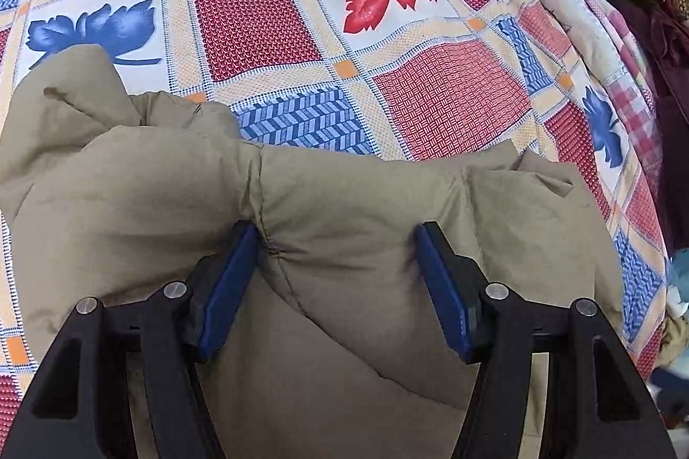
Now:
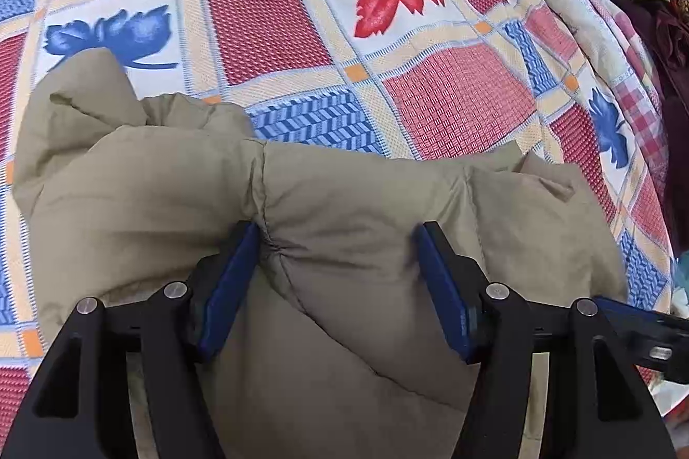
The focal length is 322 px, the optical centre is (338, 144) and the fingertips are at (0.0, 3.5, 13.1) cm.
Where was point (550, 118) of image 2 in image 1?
[544, 116]
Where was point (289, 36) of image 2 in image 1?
[276, 30]
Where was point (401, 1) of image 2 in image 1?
out of view
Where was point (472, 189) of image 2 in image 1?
[470, 189]
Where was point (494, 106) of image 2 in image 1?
[488, 104]
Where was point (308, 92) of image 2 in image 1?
[295, 89]
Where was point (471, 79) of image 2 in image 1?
[465, 76]
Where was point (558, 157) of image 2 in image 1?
[553, 156]
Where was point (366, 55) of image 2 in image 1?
[356, 50]
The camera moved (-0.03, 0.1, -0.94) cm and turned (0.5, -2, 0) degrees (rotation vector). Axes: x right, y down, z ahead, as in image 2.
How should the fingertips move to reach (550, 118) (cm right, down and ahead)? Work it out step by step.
Match in image 1: (544, 116)
Lens distortion: too large to triangulate
Estimated depth ≈ 27.3 cm
Right of the camera ≈ 21.4 cm
Down from the camera ≈ -2.7 cm
From the fingertips = (right, down, depth) − fingertips = (21.4, -2.7, 27.3) − (0.0, 3.5, 13.1) = (21.4, -6.2, 14.2) cm
Would the fingertips close on that exact spot? no
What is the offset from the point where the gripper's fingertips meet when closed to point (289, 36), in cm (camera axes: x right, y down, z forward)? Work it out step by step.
Match in image 1: (276, 30)
Lens distortion: small
Without the rotation = (276, 30) rotated by (-0.5, 2, 0) degrees = (288, 34)
Parallax in y = 34 − 36 = -2 px, too small to triangulate
Estimated depth ≈ 27.0 cm
Right of the camera ≈ -4.3 cm
Down from the camera ≈ -9.6 cm
From the fingertips = (right, down, depth) − fingertips = (-4.3, -9.6, 27.0) − (0.0, 3.5, 13.1) = (-4.3, -13.1, 13.9) cm
Would the fingertips close on that exact spot? no
